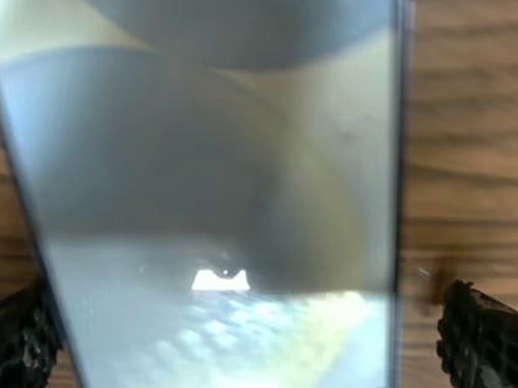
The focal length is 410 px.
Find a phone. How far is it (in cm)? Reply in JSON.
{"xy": [193, 61], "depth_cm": 7.5}
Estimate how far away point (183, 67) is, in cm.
7.6
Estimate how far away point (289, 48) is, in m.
0.075
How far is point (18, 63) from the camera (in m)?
0.076
